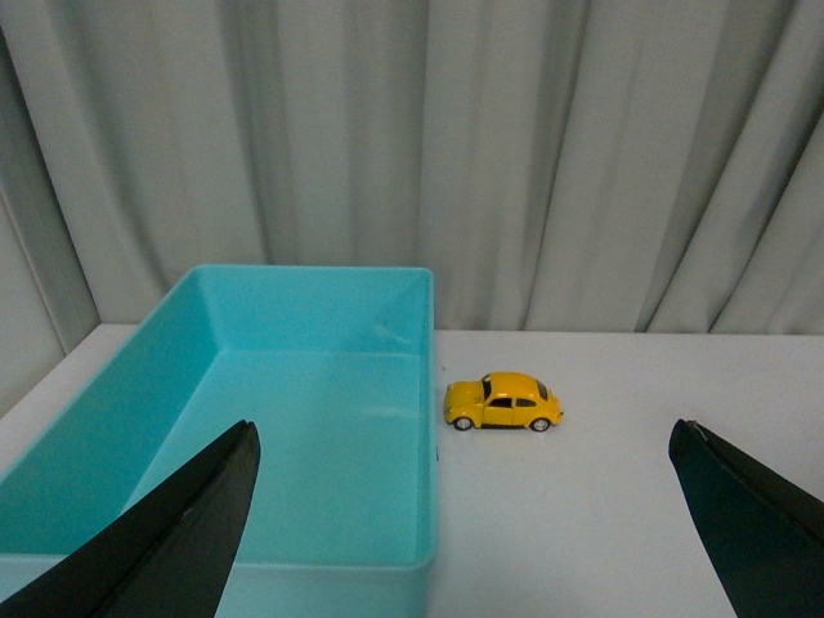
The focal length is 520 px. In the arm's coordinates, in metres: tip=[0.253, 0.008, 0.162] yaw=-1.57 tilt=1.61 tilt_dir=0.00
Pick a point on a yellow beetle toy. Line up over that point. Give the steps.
Yellow beetle toy: pixel (505, 403)
Spot straight below the gripper: below the picture
Gap right in the picture ≈ 0.080 m
Gap up in the picture ≈ 0.285 m
Picture right, in the arm's axes = (cos(yaw), sin(yaw)) = (cos(-1.57), sin(-1.57)) = (0.001, -1.000)
Picture up, in the arm's axes = (-sin(yaw), cos(yaw)) = (1.000, 0.001)
Move = gap right × picture right + gap up × picture up = 0.080 × (0.001, -1.000) + 0.285 × (1.000, 0.001) = (0.285, -0.080) m
Target = tip + move = (0.253, 0.008) + (0.285, -0.080) = (0.538, -0.072) m
Length of the move = √(0.285² + (-0.080)²) = 0.296 m
Lined up to begin with (within 0.02 m)? 0.296 ≥ 0.02, so no
